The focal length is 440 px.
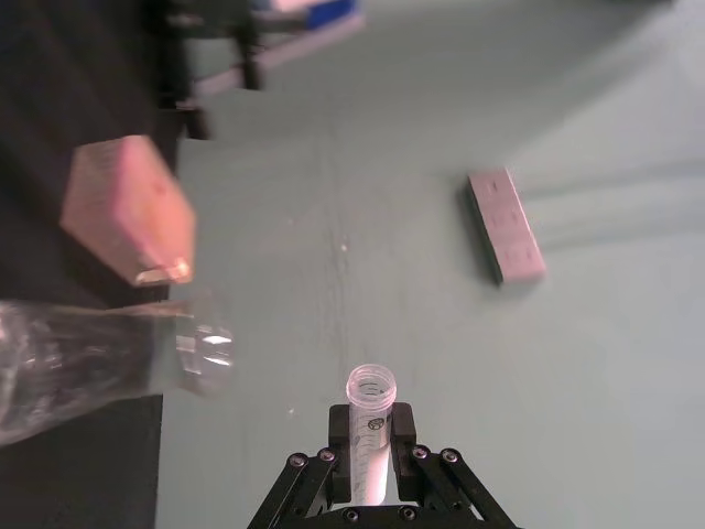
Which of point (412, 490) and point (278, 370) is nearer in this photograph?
point (412, 490)

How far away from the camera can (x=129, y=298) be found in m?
0.40

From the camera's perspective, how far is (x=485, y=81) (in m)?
1.08

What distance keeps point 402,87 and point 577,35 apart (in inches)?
19.41

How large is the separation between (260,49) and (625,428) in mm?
787

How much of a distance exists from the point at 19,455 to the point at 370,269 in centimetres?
67.2

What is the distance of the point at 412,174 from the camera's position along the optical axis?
3.180 feet

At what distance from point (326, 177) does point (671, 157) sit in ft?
2.49

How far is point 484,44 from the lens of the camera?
1.14 m

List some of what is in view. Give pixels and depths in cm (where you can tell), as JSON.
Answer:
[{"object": "beaker", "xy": [100, 357]}, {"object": "test tube", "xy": [369, 409], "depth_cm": 14.7}]

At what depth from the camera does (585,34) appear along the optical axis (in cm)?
112.9

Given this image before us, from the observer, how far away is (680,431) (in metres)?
0.71

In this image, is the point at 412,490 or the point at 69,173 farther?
the point at 69,173

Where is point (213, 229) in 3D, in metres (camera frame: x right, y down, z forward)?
(-0.298, -0.077, 0.938)

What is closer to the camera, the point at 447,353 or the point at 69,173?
the point at 69,173

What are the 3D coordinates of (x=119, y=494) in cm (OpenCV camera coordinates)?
(-18.2, 18.0, 33.8)

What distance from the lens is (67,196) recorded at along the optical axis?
1.071 ft

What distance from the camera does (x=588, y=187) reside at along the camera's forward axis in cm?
92.4
